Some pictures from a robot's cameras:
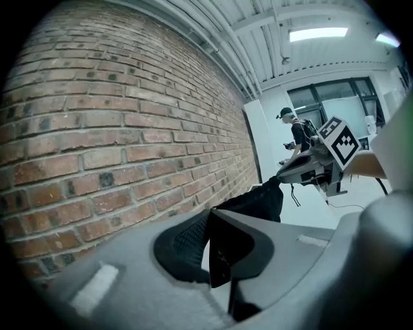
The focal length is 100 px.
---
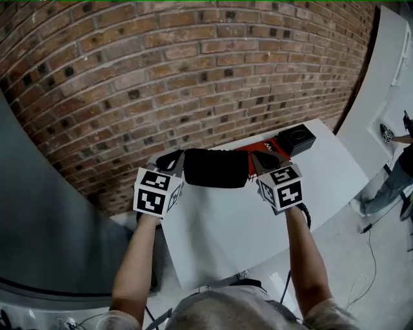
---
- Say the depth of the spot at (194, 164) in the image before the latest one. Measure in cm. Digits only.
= 45
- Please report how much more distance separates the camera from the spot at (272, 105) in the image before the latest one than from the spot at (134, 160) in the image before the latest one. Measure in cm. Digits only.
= 177
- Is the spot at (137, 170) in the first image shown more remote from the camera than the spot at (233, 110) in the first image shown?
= no
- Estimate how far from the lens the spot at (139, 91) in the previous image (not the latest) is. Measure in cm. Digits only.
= 27
